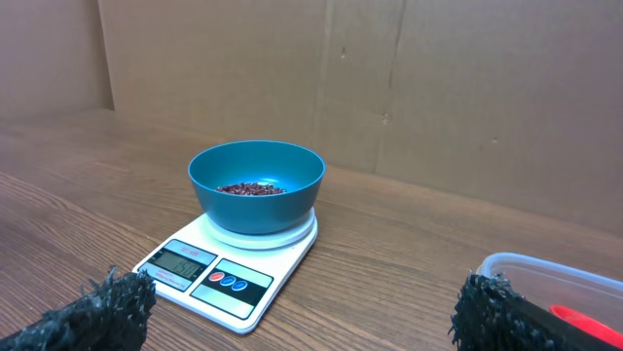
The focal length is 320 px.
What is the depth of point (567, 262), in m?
0.420
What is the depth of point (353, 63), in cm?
59.6
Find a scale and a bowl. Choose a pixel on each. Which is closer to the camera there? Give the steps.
Scale: at (219, 271), depth ~ 33.7 cm
Bowl: at (279, 164), depth ~ 47.1 cm
Comparison: 33.7 < 47.1
Closer to the camera: scale
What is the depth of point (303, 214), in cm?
37.3
